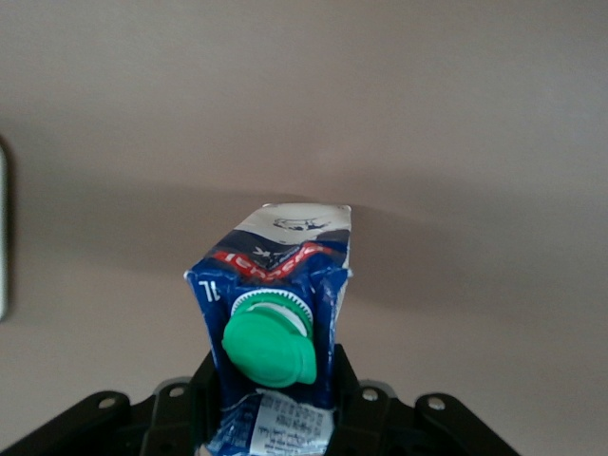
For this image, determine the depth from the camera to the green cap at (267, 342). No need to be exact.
~12 cm.
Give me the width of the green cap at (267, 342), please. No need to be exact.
~3 cm.
